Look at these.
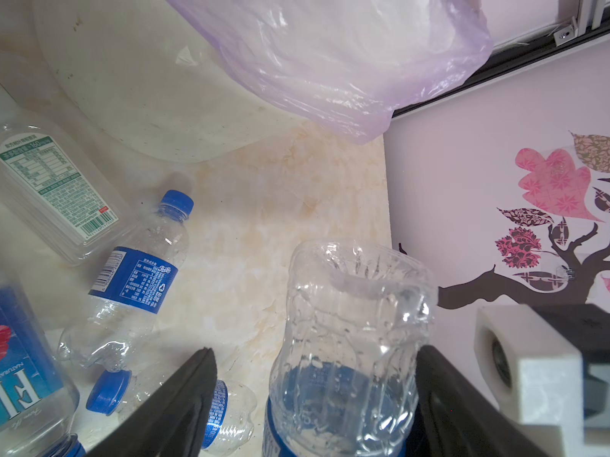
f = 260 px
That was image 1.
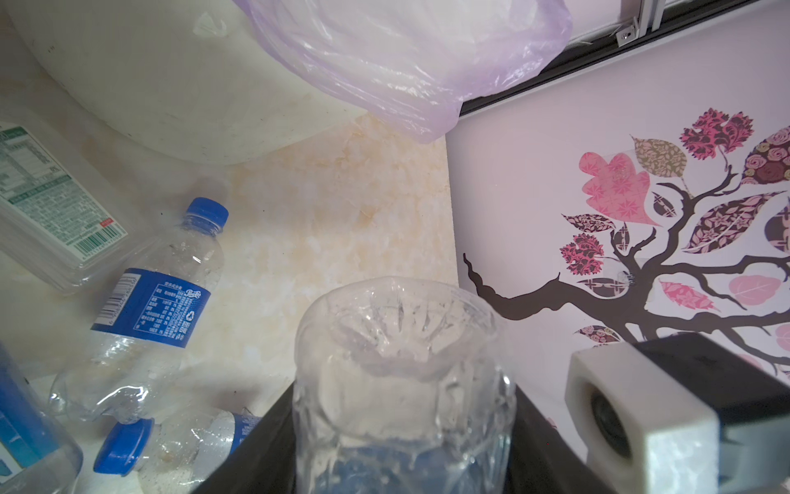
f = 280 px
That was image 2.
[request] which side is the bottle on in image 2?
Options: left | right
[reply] left
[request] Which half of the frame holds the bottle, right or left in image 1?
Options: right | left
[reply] left
